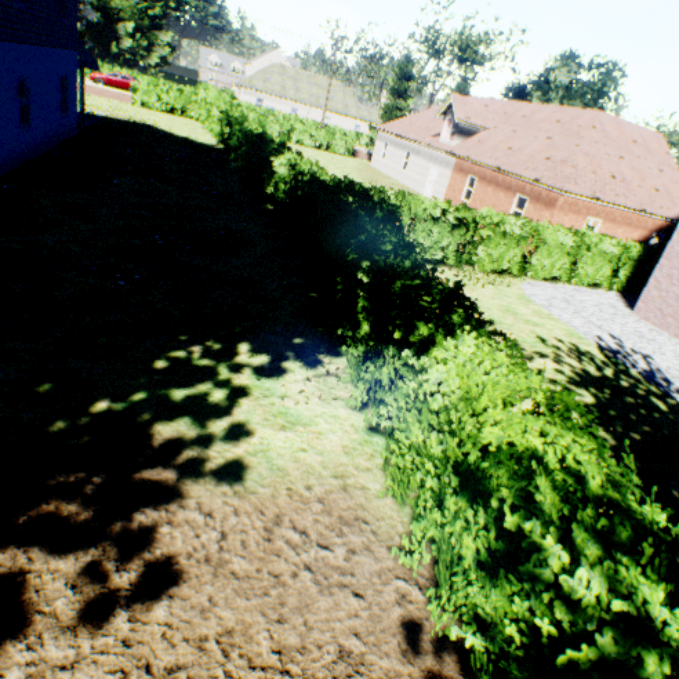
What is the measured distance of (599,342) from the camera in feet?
40.7

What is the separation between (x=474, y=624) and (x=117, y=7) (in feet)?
305

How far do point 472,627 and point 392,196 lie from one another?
12059 millimetres

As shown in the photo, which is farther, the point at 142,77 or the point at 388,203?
the point at 142,77

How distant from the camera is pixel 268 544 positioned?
4.86m

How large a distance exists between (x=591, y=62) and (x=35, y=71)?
3786 cm

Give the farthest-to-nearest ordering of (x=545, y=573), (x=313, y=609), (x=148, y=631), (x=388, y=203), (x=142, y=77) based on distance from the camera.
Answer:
(x=142, y=77) > (x=388, y=203) > (x=313, y=609) > (x=148, y=631) > (x=545, y=573)

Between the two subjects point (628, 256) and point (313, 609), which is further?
point (628, 256)

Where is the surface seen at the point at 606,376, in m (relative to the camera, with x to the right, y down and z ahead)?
(6.61, 0.89, 10.46)

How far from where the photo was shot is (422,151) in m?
31.8

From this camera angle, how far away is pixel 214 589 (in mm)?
4364

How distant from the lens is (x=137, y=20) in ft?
232

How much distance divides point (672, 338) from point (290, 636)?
52.7ft

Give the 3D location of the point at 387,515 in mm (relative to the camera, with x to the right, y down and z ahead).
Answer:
(599, 2091, 5472)

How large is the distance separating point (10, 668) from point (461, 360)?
4.29 metres

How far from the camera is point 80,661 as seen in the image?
374cm

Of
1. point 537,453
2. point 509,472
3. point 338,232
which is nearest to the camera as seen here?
point 537,453

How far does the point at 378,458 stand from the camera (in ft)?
20.6

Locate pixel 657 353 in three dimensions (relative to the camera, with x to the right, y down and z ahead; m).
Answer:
(9.71, 0.43, 12.71)

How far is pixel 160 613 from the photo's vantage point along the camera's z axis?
412cm

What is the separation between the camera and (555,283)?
686 inches

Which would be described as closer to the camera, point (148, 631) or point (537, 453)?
point (537, 453)

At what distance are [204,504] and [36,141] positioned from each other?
647 inches
